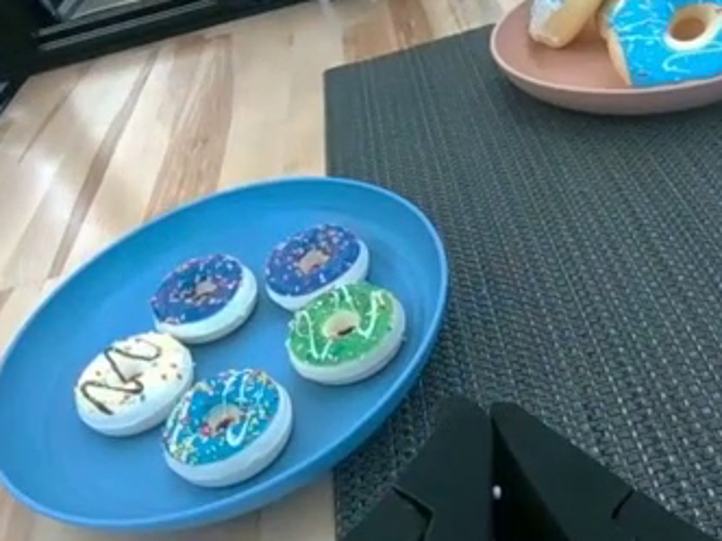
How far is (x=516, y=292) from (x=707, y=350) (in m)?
0.083

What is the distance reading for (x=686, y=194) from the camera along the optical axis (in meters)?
0.326

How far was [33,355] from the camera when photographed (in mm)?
319

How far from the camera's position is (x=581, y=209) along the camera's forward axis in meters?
0.336

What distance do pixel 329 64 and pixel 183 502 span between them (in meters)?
0.398

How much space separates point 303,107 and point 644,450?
1.189 feet

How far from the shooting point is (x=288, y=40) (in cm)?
63.8

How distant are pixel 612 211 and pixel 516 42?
0.615 ft

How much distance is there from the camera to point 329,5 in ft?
2.264

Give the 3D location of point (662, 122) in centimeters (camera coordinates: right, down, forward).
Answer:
(16.5, -8.1, 37.9)

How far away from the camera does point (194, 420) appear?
0.881 feet

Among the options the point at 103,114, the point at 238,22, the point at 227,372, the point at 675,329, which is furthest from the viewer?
the point at 238,22

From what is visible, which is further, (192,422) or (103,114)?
(103,114)

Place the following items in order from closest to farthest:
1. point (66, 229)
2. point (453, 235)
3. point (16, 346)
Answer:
point (16, 346) → point (453, 235) → point (66, 229)

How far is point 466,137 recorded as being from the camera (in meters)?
0.420

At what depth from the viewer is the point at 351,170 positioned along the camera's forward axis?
424mm

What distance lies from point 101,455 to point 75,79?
1.687 ft

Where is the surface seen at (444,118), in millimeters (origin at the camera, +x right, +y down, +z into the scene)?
(53, -95, 448)

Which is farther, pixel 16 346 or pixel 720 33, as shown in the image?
pixel 720 33

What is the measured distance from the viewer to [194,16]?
72.1 cm

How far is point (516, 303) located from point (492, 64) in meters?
0.253

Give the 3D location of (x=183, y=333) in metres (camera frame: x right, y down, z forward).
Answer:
(-0.078, 0.028, 0.319)

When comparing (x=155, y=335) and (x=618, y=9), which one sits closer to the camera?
(x=155, y=335)
